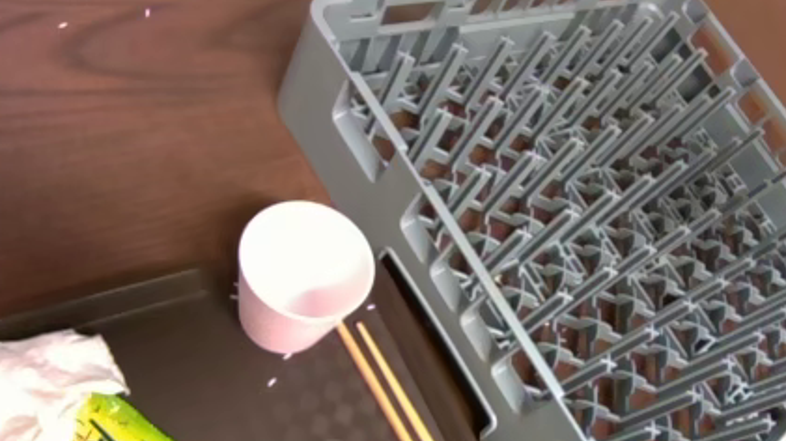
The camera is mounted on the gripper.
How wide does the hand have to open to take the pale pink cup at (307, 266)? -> 7.4 cm
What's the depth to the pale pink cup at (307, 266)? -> 38.2 cm
